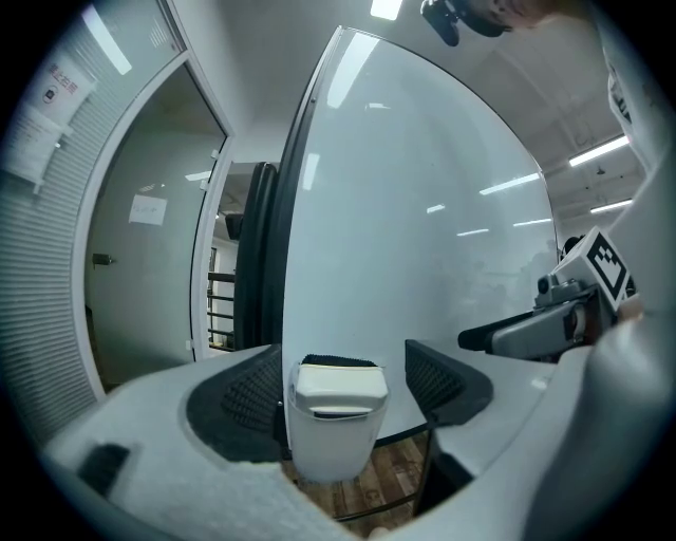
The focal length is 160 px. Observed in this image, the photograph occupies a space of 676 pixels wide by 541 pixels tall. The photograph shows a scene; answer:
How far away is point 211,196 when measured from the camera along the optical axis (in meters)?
1.089

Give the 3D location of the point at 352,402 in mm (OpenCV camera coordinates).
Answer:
(7, 73, 73)

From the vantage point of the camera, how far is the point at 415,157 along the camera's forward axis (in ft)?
0.564

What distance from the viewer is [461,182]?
192 mm

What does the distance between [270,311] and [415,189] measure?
20.2 cm

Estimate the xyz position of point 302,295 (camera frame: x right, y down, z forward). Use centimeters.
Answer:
(-3.3, 2.3, 13.5)

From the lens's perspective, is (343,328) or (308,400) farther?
(343,328)

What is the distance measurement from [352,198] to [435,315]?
0.165m

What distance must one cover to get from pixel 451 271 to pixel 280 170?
0.225 meters

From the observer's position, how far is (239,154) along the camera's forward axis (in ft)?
4.040

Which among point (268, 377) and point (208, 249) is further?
point (208, 249)

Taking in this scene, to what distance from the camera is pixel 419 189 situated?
17.1 centimetres

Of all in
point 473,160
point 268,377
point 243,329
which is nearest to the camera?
point 268,377

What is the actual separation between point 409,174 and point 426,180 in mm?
27

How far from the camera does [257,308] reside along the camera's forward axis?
117 millimetres

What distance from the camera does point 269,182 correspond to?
0.121 m

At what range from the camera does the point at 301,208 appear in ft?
0.449
